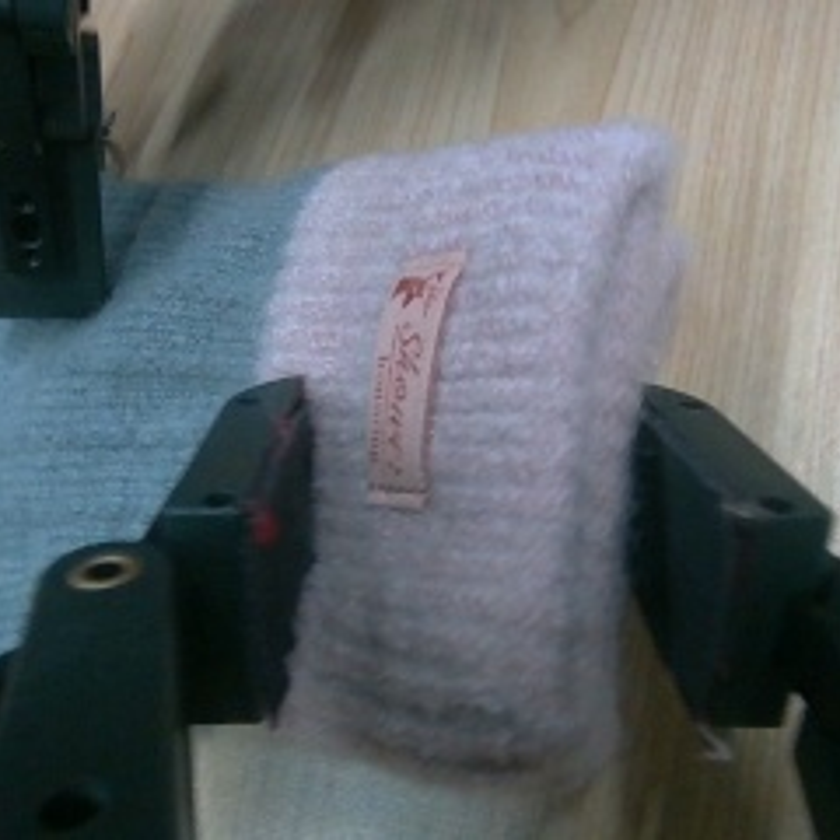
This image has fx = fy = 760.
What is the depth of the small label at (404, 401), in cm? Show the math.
Actual size: about 3.4 cm
Edges: (389, 506), (427, 257)
Size in the image = sqrt((427 - 389)^2 + (506 - 257)^2) = 252 px
Distance from the camera = focal length * actual size / size in the image = 760 * 3.4 / 252 = 10.3 cm
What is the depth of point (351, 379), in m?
0.10
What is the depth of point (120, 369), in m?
0.14
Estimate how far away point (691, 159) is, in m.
0.12
